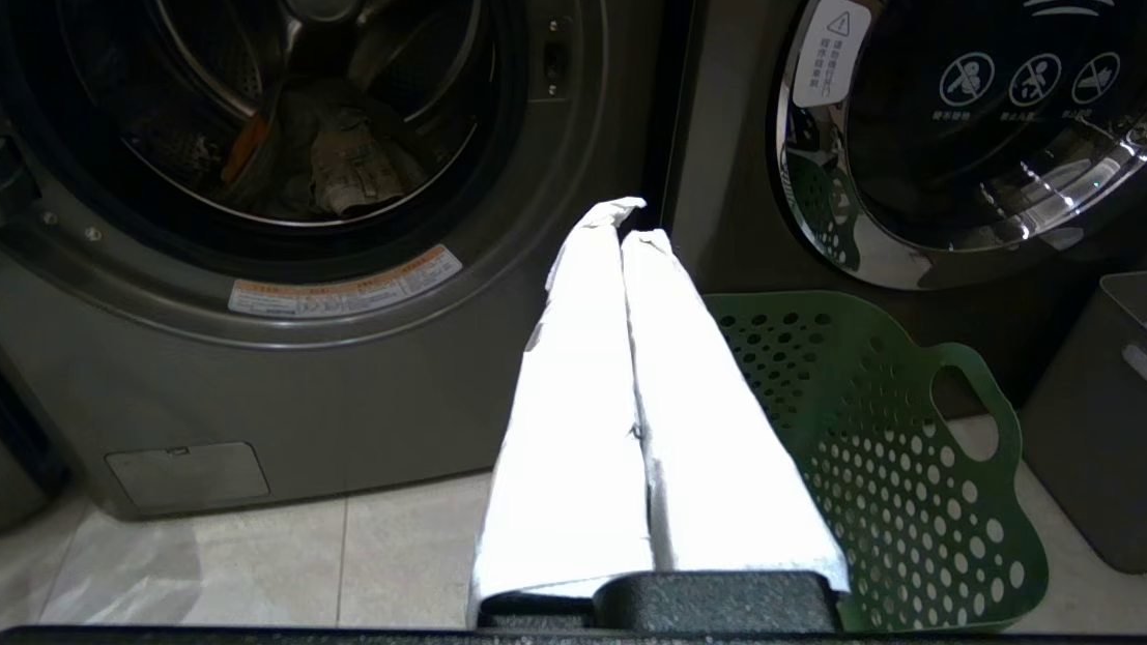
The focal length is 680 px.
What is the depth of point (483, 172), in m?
0.681
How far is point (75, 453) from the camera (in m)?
0.761
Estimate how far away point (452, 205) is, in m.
0.691
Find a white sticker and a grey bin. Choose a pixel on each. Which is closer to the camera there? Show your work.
White sticker: pixel (287, 301), depth ≈ 71.2 cm
Grey bin: pixel (1120, 439), depth ≈ 81.5 cm
Depths: 71.2 < 81.5
Answer: white sticker
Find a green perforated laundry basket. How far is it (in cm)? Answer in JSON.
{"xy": [917, 503], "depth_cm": 69.5}
